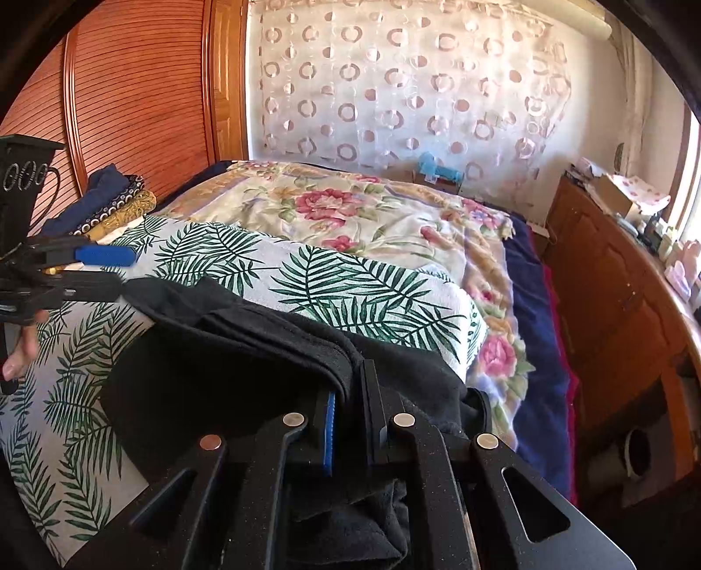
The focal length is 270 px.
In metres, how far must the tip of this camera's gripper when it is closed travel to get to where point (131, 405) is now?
0.156

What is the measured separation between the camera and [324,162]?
6.138 ft

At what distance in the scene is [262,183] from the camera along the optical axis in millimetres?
1078

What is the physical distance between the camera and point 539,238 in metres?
1.493

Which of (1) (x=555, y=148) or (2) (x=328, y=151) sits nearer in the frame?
(1) (x=555, y=148)

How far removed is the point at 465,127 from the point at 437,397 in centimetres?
184.3

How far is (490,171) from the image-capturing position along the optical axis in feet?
4.912

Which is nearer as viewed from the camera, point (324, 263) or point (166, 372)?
point (166, 372)

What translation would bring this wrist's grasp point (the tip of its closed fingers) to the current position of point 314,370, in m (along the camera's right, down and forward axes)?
(-0.014, -0.009, -0.026)

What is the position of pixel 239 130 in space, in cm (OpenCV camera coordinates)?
(-87.3, -136.3, 174.3)

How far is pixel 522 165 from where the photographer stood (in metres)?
1.369

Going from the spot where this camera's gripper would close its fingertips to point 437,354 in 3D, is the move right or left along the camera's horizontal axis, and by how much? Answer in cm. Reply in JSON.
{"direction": "right", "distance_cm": 7.0}

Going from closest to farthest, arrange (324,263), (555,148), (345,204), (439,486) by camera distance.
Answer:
(439,486) < (324,263) < (345,204) < (555,148)

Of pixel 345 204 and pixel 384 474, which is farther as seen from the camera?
pixel 345 204

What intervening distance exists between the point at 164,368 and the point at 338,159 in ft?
6.562

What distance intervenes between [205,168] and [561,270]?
2052 millimetres

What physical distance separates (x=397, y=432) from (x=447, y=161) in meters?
1.914

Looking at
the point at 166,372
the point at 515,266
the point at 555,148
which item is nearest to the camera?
the point at 166,372

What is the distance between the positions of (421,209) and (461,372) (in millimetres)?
919

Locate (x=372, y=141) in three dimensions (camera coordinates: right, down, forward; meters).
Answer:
(0.168, -1.107, 1.665)

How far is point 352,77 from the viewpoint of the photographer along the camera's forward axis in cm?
137.8

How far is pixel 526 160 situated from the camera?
1.333 meters

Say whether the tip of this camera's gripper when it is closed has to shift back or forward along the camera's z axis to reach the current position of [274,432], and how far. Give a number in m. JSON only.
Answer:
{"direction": "back", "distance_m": 0.061}

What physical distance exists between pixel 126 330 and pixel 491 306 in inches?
29.16

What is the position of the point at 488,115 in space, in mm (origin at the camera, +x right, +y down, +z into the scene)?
(888, -1169, 1263)

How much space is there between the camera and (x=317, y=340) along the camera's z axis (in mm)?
121

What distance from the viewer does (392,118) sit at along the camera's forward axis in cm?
151.3
